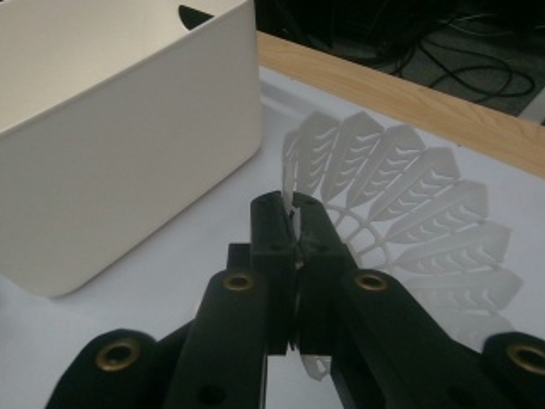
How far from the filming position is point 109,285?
11.01 inches

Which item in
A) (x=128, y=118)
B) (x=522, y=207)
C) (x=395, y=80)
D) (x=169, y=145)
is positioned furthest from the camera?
(x=395, y=80)

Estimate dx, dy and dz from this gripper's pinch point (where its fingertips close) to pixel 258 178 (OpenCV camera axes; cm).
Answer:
(-1.5, -3.1, 23.0)

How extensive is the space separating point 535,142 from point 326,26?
1248 millimetres

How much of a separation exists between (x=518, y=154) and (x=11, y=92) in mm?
478

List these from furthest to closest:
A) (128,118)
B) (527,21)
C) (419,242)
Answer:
(527,21) > (128,118) > (419,242)

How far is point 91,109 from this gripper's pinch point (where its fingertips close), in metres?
0.144

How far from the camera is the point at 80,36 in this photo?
0.339 m

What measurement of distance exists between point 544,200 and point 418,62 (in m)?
1.481

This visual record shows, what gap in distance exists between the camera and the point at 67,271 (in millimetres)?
254

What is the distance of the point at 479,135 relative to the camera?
0.391 metres

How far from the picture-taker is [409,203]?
0.554ft

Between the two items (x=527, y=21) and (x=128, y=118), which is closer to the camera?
(x=128, y=118)

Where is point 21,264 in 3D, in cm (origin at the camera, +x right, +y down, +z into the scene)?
(-16.2, 3.9, 22.6)

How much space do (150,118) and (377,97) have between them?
0.982 feet

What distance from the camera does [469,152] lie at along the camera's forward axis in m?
0.346

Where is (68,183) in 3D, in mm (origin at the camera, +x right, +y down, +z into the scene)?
(-122, -13, 213)

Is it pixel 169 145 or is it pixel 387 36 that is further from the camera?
pixel 387 36

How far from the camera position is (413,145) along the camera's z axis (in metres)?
0.166

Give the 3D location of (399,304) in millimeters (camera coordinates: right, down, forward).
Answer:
(22, 18, 67)

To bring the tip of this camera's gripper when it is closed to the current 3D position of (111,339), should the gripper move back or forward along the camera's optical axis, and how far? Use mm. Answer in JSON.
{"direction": "back", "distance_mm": 54}

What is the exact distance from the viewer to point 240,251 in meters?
0.098

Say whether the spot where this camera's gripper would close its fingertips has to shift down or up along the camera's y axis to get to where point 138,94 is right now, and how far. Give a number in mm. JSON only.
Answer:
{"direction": "up", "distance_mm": 72}

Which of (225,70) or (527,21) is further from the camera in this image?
(527,21)

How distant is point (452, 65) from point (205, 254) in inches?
63.77

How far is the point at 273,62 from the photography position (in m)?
0.514
